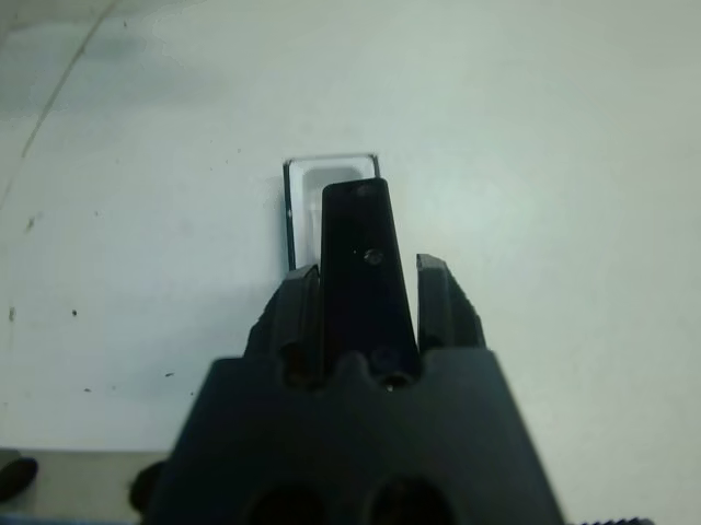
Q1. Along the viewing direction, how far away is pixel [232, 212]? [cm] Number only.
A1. 17.8

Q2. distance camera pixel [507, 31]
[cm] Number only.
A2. 23.4

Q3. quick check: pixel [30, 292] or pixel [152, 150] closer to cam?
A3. pixel [30, 292]

